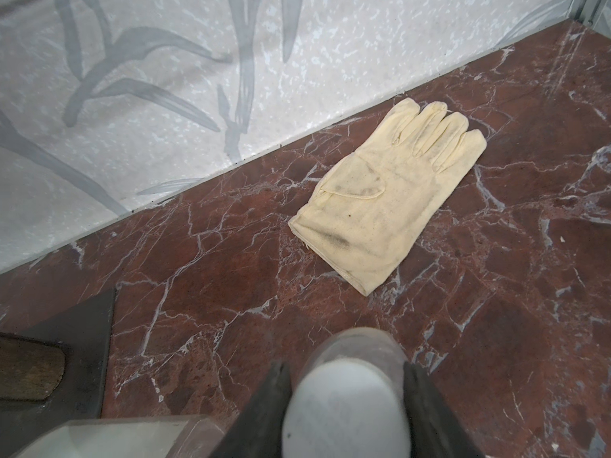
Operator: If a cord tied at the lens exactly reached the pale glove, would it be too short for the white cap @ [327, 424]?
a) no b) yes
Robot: a) no
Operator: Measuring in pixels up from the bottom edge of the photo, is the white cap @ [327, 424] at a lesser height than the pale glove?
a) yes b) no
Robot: a) yes
